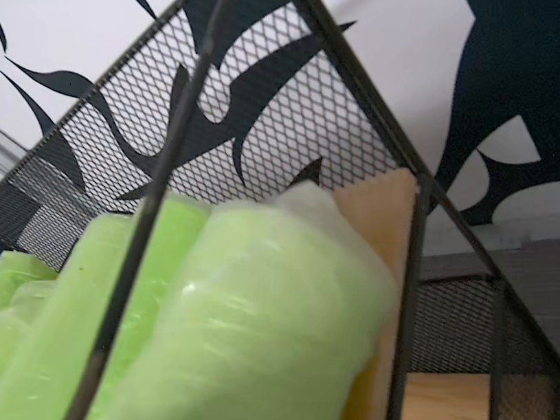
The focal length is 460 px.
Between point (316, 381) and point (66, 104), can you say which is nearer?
point (316, 381)

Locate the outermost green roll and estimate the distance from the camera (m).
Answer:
(195, 385), 0.090 m

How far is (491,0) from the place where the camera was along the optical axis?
0.241m

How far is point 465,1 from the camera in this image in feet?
0.803

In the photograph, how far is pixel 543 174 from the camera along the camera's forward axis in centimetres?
30.6

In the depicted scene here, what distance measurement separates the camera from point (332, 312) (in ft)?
0.329

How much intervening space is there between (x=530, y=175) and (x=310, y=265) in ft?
0.836

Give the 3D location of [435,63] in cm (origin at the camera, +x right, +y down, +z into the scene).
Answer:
(8.1, -7.2, 27.4)

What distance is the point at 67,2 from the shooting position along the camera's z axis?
32.1 cm

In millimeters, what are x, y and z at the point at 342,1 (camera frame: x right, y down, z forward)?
(30, -100, 264)

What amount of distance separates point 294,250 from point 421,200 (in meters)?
0.067

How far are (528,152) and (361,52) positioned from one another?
11.3cm

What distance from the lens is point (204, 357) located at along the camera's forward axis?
9.3cm

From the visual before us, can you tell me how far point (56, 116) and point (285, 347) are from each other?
1.389 feet

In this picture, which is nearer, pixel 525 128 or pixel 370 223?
pixel 370 223

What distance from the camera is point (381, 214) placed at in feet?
0.498

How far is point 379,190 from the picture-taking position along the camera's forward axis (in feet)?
0.522
